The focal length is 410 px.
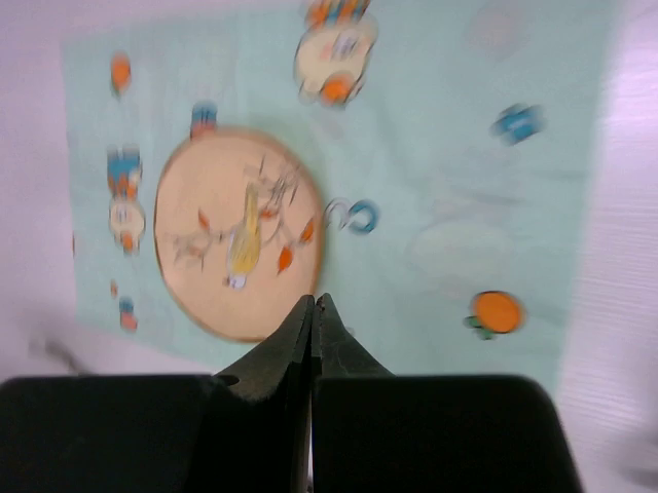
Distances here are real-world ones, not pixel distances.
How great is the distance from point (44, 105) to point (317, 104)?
375 millimetres

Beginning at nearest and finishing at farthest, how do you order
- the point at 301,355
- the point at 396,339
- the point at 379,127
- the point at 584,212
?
the point at 301,355, the point at 584,212, the point at 379,127, the point at 396,339

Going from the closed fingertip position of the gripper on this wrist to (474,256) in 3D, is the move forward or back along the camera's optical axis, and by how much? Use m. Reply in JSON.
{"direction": "forward", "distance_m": 0.146}

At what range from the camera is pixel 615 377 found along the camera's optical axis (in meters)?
0.268

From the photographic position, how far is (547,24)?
25.4 cm

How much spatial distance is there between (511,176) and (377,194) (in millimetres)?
97

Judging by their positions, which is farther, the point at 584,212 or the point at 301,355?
the point at 584,212

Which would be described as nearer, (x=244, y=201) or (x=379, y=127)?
(x=379, y=127)

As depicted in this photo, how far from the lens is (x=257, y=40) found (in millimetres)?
345

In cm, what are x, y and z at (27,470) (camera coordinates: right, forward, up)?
(-2.2, 2.9, -1.6)

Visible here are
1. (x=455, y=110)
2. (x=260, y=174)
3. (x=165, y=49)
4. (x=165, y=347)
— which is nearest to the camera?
(x=455, y=110)

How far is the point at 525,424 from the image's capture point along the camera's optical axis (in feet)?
0.101

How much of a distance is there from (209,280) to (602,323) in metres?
0.329

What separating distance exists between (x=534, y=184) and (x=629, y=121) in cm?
6.3

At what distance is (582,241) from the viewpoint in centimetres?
26.4

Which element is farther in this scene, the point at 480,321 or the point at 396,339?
the point at 396,339

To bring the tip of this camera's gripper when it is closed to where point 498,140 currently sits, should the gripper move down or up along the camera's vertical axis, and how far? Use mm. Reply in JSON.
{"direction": "up", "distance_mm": 94}

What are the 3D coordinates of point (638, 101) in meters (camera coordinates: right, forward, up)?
(0.184, 0.240, 0.089)

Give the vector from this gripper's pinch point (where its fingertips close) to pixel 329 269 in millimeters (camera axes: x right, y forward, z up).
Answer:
(4, 200, 2)

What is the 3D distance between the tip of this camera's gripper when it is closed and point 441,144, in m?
0.193

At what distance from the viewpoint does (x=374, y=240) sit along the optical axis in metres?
0.327

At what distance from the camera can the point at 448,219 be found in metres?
0.299

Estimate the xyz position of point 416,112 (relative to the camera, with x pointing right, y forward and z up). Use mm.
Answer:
(63, 297, 100)

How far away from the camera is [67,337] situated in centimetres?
54.5

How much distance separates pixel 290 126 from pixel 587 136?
0.218m

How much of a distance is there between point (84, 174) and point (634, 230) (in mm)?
533

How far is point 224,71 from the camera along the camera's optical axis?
0.365 m
